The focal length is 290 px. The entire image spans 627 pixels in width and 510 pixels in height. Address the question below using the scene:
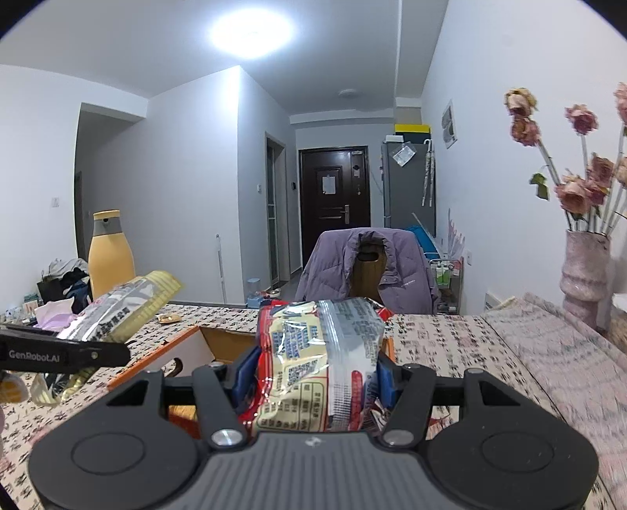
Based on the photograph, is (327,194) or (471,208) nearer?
(471,208)

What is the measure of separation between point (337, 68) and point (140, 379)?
359.6cm

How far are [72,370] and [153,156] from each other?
3544mm

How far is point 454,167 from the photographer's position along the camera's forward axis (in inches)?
76.51

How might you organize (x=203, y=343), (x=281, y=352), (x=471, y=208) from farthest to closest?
(x=471, y=208)
(x=203, y=343)
(x=281, y=352)

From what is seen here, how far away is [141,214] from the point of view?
298.7 cm

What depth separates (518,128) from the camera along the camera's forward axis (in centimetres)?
42.2

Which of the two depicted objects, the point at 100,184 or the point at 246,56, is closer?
the point at 246,56

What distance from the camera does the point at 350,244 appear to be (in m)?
1.238

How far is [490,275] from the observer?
1.372 m

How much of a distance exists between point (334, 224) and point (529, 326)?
4.390m

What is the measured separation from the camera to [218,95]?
2.519m

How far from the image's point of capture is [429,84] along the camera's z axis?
91.49 inches

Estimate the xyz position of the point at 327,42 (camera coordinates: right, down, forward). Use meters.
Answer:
(0.126, -2.332, 2.112)

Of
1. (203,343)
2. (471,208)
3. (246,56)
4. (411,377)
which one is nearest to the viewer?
(411,377)

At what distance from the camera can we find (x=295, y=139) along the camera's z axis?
178.53 inches

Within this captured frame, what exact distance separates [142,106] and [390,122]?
3.673m

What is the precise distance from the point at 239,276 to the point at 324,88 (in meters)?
2.691

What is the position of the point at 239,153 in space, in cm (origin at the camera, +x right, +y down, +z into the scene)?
(-76.4, -131.7, 269.3)

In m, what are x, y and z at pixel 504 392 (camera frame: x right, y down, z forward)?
(0.056, 0.032, 0.068)

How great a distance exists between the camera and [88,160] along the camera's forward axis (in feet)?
9.820

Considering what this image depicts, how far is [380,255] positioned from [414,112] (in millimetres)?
2962

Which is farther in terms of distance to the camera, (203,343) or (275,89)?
(275,89)
